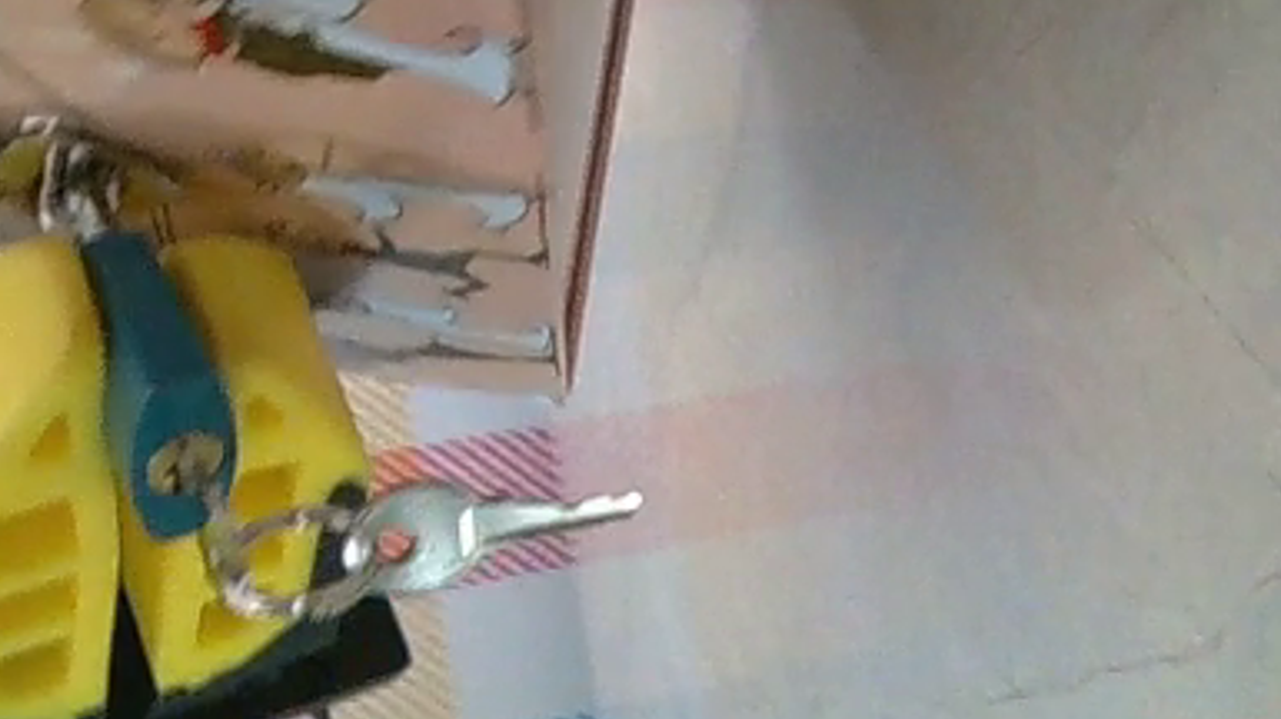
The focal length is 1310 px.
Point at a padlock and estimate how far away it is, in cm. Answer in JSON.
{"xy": [154, 384], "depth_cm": 13.0}
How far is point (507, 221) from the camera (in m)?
0.16
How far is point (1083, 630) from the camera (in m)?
0.19
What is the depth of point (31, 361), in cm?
13.3
